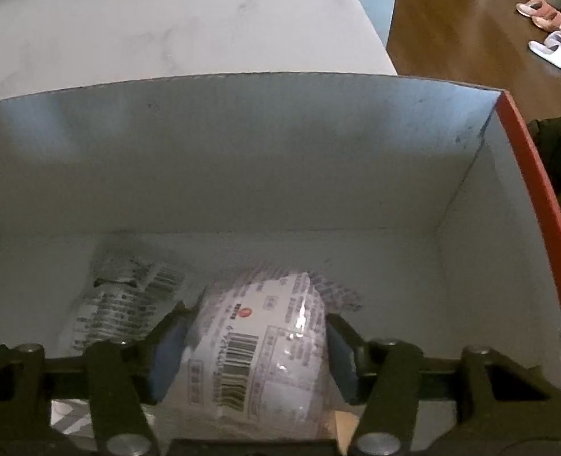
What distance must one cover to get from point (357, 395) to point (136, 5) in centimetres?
41.2

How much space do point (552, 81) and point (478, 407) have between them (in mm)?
1950

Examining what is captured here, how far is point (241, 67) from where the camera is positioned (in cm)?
31.3

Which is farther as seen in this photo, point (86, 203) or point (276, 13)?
point (276, 13)

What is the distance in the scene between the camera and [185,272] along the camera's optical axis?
220 millimetres

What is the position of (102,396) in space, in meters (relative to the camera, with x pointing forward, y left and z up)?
(0.068, 0.032, -0.031)

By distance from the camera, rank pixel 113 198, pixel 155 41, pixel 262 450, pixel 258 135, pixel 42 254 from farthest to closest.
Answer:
pixel 155 41 > pixel 42 254 > pixel 113 198 > pixel 258 135 > pixel 262 450

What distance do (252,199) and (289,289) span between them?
0.077 meters

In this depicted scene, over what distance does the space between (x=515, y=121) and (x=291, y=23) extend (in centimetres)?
26.1

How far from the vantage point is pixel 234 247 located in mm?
230

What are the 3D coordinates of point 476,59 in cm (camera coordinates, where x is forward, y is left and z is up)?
(152.6, -82.0, 69.1)

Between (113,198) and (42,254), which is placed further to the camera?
(42,254)

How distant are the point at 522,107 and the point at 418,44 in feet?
1.608

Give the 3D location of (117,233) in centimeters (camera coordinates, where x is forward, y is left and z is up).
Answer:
(23.2, 9.4, -0.4)

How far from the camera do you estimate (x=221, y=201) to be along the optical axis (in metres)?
0.210

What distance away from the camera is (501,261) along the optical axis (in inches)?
6.05

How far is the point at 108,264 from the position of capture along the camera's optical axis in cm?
21.7

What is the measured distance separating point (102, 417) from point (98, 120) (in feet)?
0.435

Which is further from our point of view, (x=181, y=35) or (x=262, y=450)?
(x=181, y=35)

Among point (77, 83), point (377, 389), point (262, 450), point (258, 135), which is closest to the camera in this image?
point (262, 450)

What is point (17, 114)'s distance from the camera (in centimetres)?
15.1

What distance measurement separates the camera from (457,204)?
0.200 metres

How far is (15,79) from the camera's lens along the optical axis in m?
0.316
